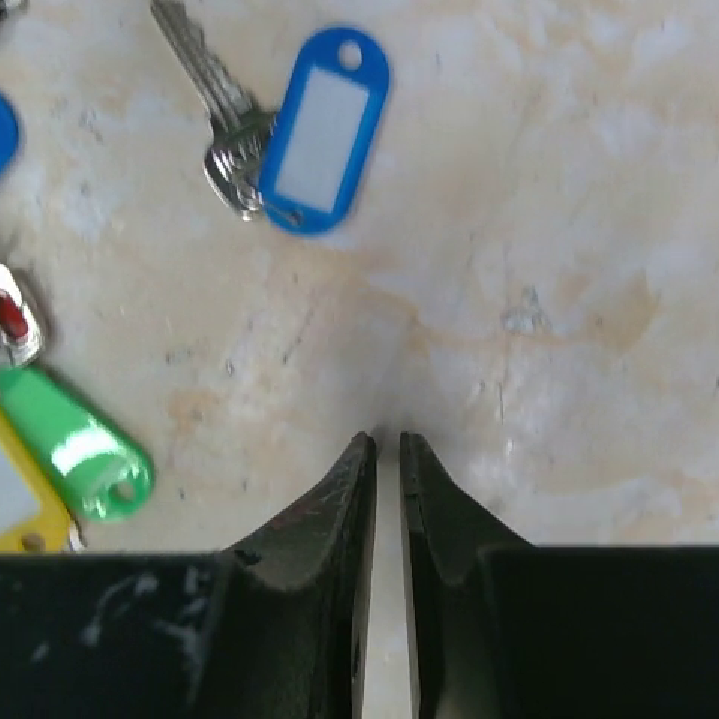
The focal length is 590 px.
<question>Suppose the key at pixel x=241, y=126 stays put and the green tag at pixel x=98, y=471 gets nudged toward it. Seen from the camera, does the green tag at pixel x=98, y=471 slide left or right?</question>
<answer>Right</answer>
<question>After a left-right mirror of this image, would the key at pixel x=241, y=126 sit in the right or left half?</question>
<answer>Right</answer>
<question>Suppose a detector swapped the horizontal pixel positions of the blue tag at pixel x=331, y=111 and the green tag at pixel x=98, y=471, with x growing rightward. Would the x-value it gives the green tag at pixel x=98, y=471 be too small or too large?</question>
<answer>Too large</answer>
